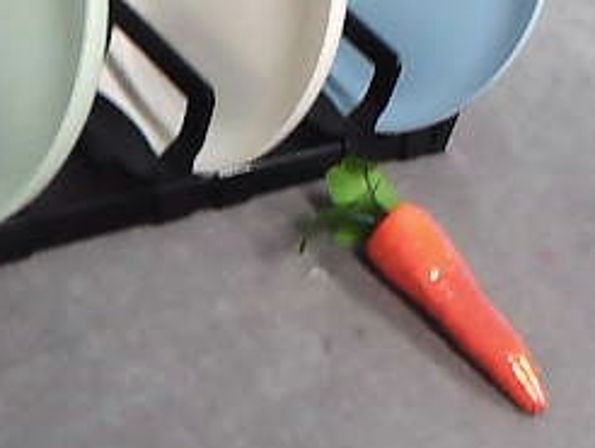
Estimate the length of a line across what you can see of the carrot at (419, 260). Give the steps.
Physical size ~ 16.3 cm
Edge pixels: (329, 177), (537, 369)
Size in pixels = sqrt((537 - 329)**2 + (369 - 177)**2) = 283 px
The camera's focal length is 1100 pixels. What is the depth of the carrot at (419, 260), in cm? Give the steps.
Distance = focal length * physical size / size in pixels = 1100 * 16.3 / 283 = 63.4 cm
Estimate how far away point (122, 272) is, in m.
0.56
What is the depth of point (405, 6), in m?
0.69
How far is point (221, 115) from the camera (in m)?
0.58
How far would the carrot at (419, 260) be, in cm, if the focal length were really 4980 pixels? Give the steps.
Distance = focal length * physical size / size in pixels = 4980 * 16.3 / 283 = 286.8 cm
